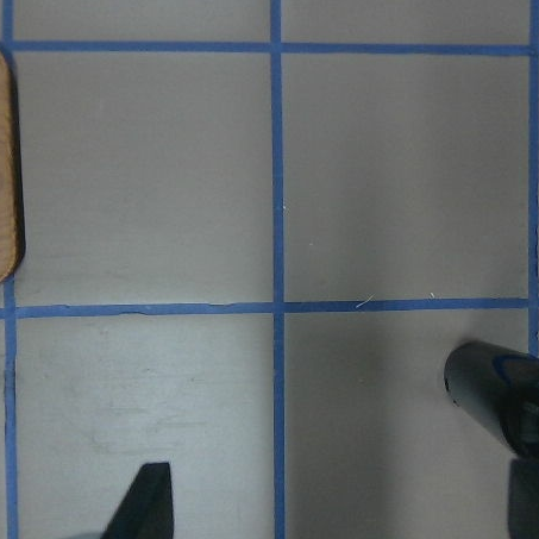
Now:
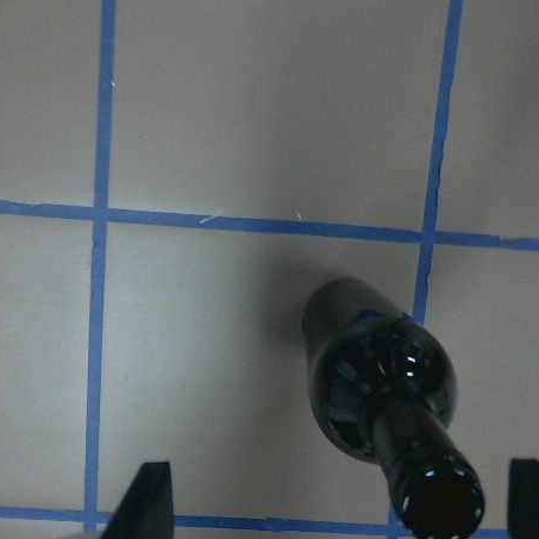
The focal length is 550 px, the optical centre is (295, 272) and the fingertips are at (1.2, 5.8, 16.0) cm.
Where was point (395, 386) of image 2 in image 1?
out of view
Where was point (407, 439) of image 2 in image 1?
out of view
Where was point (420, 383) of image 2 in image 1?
out of view
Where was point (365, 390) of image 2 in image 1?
out of view
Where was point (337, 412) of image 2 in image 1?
[528, 436]
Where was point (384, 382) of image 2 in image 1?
out of view
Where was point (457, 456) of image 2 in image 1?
out of view
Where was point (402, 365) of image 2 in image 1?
out of view
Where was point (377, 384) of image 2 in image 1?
out of view
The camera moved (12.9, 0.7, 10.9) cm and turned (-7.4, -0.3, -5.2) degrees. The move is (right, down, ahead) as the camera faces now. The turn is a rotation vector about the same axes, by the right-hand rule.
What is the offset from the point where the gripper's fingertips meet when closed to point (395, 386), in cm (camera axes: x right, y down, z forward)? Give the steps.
Same point in image 1: out of view, so can't triangulate
Depth by eye ≈ 24.1 cm
Right of the camera = (x - centre x) * depth / focal length = (395 - 295) * 24.1 / 550 = 4.4 cm
Down from the camera = (y - centre y) * depth / focal length = (386 - 272) * 24.1 / 550 = 5.0 cm
From the fingertips = (right, down, depth) - fingertips = (4.4, 5.0, 24.1) - (1.2, 5.8, 16.0) = (3.2, -0.8, 8.1) cm
Would closing now pinch that exact spot? no
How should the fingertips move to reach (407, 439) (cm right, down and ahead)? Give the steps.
Same point in image 1: out of view, so can't triangulate
Depth by eye ≈ 19.8 cm
Right of the camera = (x - centre x) * depth / focal length = (407 - 295) * 19.8 / 550 = 4.0 cm
Down from the camera = (y - centre y) * depth / focal length = (439 - 272) * 19.8 / 550 = 6.0 cm
From the fingertips = (right, down, depth) - fingertips = (4.0, 6.0, 19.8) - (1.2, 5.8, 16.0) = (2.8, 0.2, 3.8) cm
Would closing now pinch that exact spot? no
